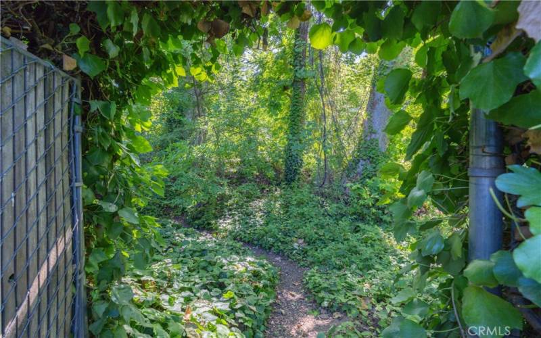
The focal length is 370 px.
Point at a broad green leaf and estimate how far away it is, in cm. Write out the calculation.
Location: (493, 81)
Edge pixels: (460, 99), (524, 61)
Size in pixels = √((524 - 460)² + (99 - 61)²) = 74 px
Actual size ≈ 12.7 cm
Distance from the camera = focal length · actual size / size in pixels = 370 · 12.7 / 74 = 63.5 cm
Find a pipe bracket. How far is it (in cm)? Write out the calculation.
Location: (485, 172)
Edge pixels: (468, 172), (504, 172)
Size in pixels = 504 - 468 = 36 px
Actual size ≈ 7.4 cm
Distance from the camera = focal length · actual size / size in pixels = 370 · 7.4 / 36 = 76.1 cm
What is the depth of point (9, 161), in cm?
90.2
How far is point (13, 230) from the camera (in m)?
0.916
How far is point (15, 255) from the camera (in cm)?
91.5
